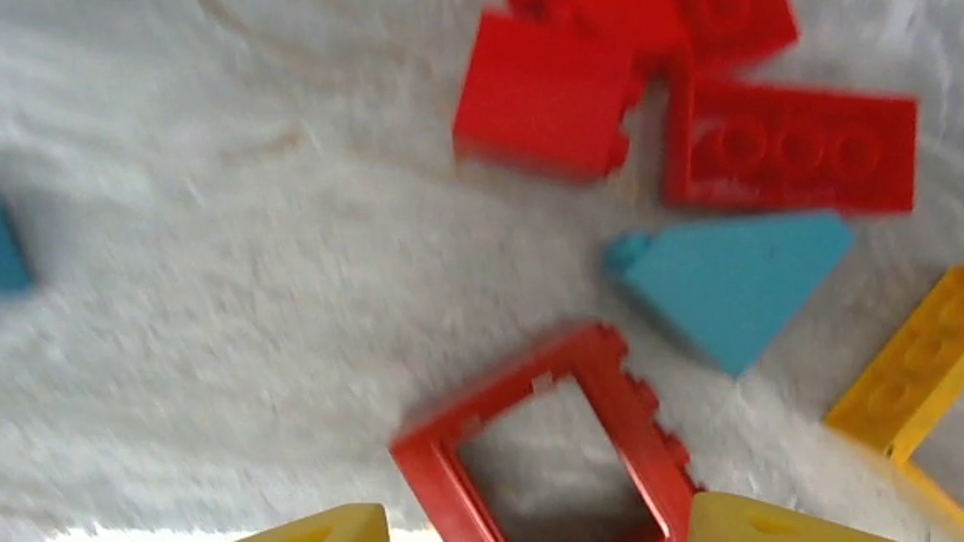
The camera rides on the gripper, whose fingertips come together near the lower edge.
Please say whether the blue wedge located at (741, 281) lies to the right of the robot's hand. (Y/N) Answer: Y.
